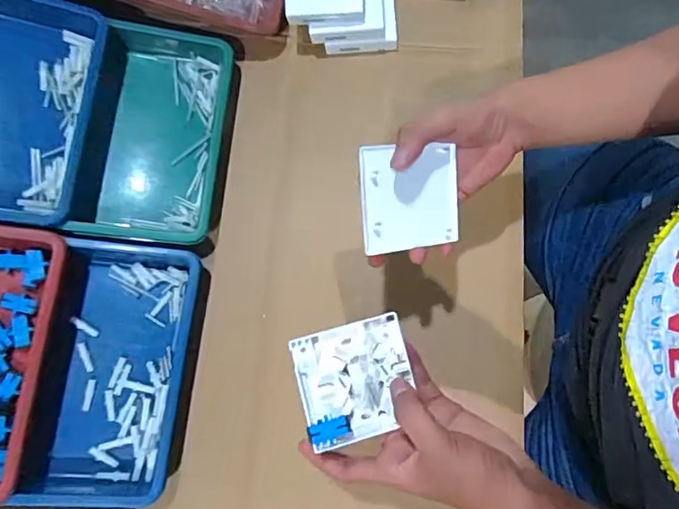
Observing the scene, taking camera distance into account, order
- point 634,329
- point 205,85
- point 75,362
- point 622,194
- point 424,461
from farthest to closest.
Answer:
1. point 205,85
2. point 75,362
3. point 622,194
4. point 424,461
5. point 634,329

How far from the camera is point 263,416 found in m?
0.606

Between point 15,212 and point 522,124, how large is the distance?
480 millimetres

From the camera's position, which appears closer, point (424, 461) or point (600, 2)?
point (424, 461)

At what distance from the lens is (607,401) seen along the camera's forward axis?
0.365 metres

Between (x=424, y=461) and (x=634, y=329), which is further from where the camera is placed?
(x=424, y=461)

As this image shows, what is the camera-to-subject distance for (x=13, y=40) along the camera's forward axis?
561 millimetres

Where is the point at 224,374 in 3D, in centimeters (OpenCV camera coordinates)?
(-12.9, 13.7, 61.8)

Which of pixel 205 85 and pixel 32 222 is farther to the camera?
pixel 205 85

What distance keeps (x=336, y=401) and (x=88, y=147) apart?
38.5 centimetres

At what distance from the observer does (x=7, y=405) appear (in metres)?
0.508

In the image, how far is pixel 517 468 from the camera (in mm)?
370

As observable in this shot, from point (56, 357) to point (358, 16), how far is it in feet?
1.530

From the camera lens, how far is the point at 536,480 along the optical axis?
36.9cm

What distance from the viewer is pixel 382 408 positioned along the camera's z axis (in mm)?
410

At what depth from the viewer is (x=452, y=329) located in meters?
0.538

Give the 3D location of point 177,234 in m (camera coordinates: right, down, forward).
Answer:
(-0.168, -0.022, 0.567)

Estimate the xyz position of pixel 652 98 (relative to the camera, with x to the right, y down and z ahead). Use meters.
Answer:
(0.258, -0.128, 0.396)

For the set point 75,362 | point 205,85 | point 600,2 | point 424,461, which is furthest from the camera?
point 600,2

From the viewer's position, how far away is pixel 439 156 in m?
0.415

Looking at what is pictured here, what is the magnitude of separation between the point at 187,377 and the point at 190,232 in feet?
0.495

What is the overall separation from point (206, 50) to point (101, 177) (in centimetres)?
18.3

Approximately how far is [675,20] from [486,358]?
1.460 meters
